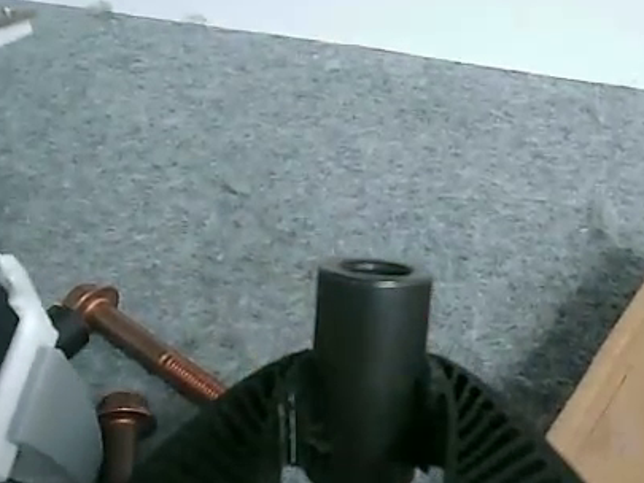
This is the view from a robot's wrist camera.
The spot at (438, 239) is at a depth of 322 millimetres.
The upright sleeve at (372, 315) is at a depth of 112 millimetres.
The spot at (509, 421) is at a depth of 105 millimetres.
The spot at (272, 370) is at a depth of 118 millimetres.
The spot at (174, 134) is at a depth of 382 millimetres.
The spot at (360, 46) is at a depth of 469 millimetres.
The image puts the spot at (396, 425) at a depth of 116 millimetres.
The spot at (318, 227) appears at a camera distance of 326 millimetres.
